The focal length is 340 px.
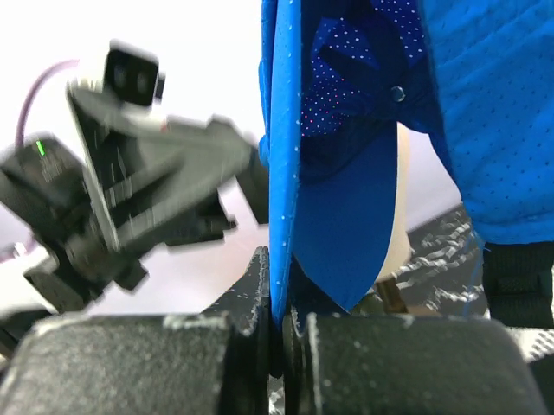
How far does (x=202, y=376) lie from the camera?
0.101 ft

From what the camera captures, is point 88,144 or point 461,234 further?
point 461,234

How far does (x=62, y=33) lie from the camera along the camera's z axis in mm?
579

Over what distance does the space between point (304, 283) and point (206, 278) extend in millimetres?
726

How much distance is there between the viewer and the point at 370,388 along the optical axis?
0.098 ft

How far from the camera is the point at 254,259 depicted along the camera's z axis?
0.418 feet

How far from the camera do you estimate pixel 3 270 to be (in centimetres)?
35.7

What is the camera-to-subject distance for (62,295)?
0.289 m

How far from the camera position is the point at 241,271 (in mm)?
800

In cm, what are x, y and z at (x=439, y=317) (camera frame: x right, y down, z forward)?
(1.6, 1.1, 3.4)

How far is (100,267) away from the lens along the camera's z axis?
0.264m

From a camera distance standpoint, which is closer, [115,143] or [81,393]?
[81,393]

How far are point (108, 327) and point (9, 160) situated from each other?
0.885ft

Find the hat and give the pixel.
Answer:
(493, 104)

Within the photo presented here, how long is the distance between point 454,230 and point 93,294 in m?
0.718

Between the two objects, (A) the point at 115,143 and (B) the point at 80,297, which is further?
(B) the point at 80,297

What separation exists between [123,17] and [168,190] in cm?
58.3

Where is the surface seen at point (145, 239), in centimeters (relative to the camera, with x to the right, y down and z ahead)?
(-6.5, 1.3, 16.4)
